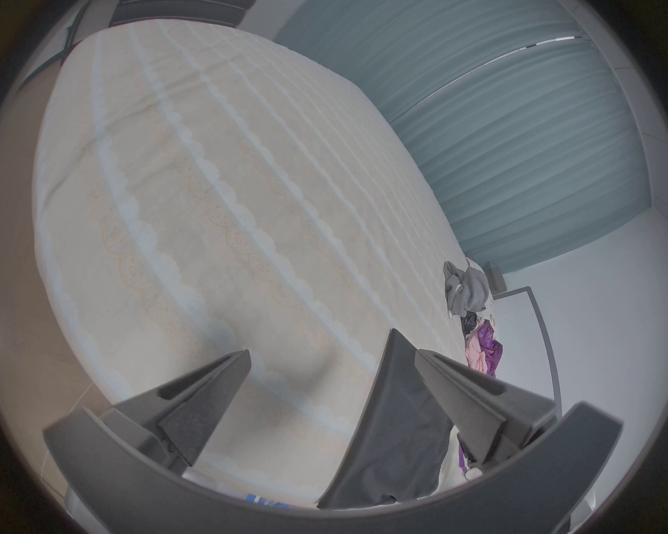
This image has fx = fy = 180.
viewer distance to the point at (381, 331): 22.6 cm
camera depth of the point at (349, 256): 22.8 cm
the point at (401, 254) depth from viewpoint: 33.6 cm
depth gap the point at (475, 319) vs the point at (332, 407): 42.7 cm
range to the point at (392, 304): 26.3 cm
